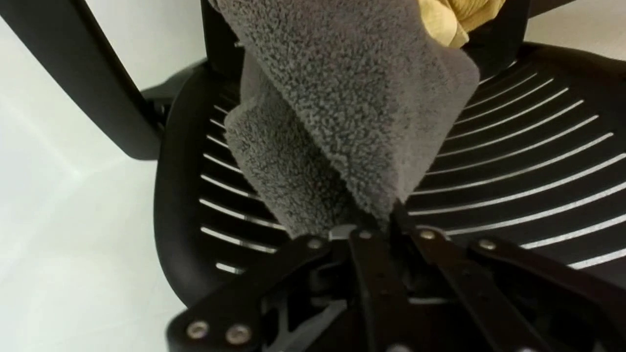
Find the distance between the spot at pixel 218,90 and the spot at pixel 471,210.
[a] 26.4 inches [b] 12.1 inches
-> b
Along the viewing direction, how far away is the spot at pixel 471,210?
[a] 27.8 inches [b] 13.4 inches [c] 120.6 inches [d] 58.0 inches
-> b
The spot at pixel 169,167 and the spot at pixel 346,304: distance?
[a] 9.8 inches [b] 19.6 inches [c] 5.0 inches
-> a
Where along the depth axis is the spot at pixel 465,159, counting from the camera?
[a] 5.9 inches [b] 9.6 inches [c] 15.7 inches [d] 25.6 inches
-> c
